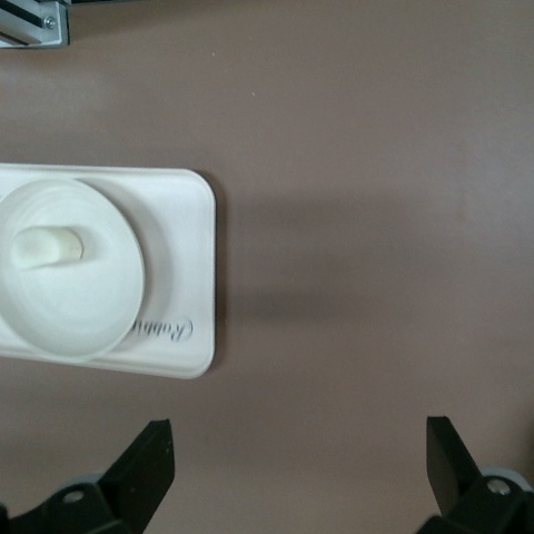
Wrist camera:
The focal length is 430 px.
<question>I want to know how far the plate is from the camera. Tell me briefly.</question>
<answer>Estimated at 48.6cm.</answer>
<question>How wide is the bun from the gripper's point of view? Tell me briefly.</question>
<answer>The bun: about 4.0cm.</answer>
<question>If I'm looking through this camera, how far away is the tray? Tell me briefly.</question>
<answer>Around 46.0cm.</answer>
